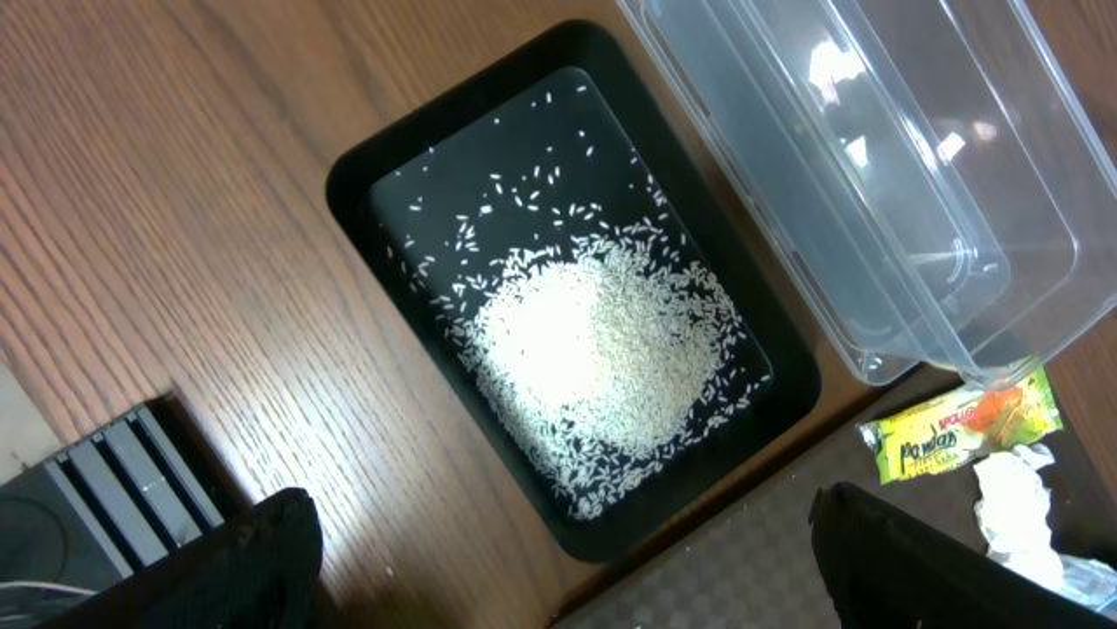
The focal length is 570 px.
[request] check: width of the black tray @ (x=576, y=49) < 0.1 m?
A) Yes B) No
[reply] B) No
